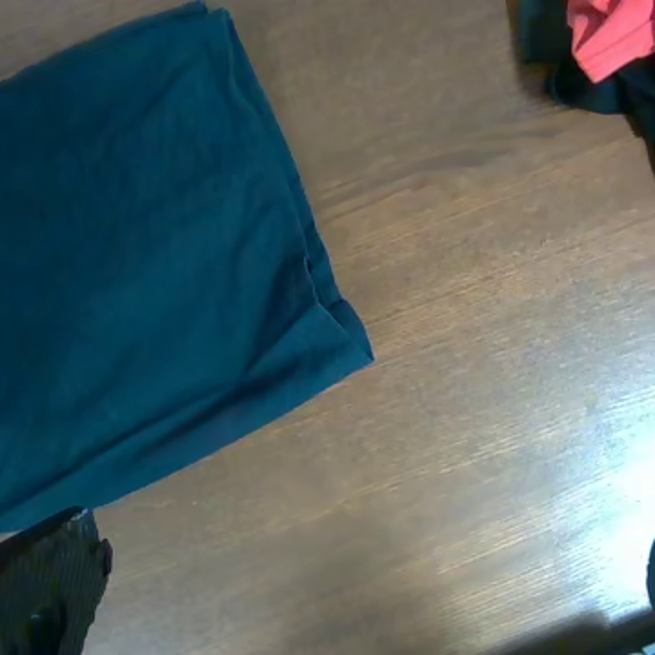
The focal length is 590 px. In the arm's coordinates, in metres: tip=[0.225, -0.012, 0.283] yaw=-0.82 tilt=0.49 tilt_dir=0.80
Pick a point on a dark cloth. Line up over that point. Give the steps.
Dark cloth: pixel (75, 312)
Spot straight below the gripper: (389, 406)
Offset right in the image ≈ -0.209 m
Offset up in the image ≈ 0.062 m
Image right, in the arm's axes = (cos(yaw), sin(yaw)) = (cos(-0.82), sin(-0.82)) = (0.682, -0.731)
Image up, in the arm's axes = (-sin(yaw), cos(yaw)) = (0.731, 0.682)
Move = offset right × image right + offset up × image up = -0.209 × (0.682, -0.731) + 0.062 × (0.731, 0.682) = (-0.097, 0.195) m
New position = tip + move = (0.225, -0.012) + (-0.097, 0.195) = (0.128, 0.183) m
Length of the move = √((-0.097)² + 0.195²) = 0.218 m
Lined up to begin with (within 0.02 m)? 0.218 ≥ 0.02, so no
